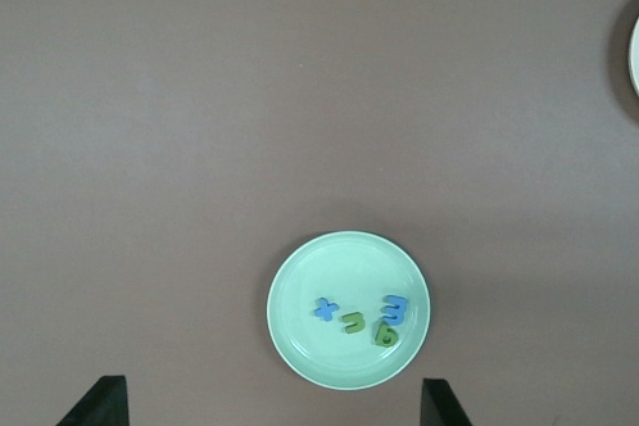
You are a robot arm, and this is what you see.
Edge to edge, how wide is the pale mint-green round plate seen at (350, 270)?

Around 7.8 inches, I'd say.

